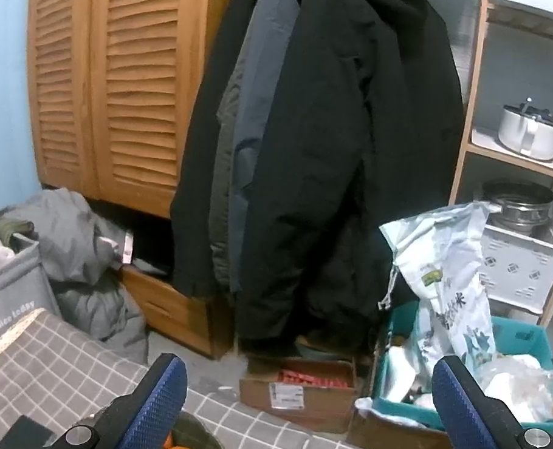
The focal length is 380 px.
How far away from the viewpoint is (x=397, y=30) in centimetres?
62.3

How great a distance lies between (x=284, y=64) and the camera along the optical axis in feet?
1.903

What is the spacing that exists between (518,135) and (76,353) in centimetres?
94.2

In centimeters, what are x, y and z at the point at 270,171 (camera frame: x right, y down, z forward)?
(-1.1, -8.5, 59.6)

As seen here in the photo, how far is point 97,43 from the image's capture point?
794 millimetres

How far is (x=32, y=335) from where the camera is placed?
571 millimetres

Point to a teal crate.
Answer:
(522, 350)

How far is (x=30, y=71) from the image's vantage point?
0.964m

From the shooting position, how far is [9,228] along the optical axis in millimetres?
706

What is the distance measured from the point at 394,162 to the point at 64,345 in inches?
25.60

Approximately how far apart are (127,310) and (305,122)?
2.577ft

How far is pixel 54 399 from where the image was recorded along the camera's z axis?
0.474 meters

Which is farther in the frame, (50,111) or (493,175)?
(50,111)

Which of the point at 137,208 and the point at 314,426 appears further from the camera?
the point at 137,208

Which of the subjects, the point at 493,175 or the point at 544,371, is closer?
the point at 544,371

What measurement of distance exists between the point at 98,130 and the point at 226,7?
0.469m

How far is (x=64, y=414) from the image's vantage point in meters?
0.455

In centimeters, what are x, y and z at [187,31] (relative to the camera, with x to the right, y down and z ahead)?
(-18.5, -39.1, 67.3)
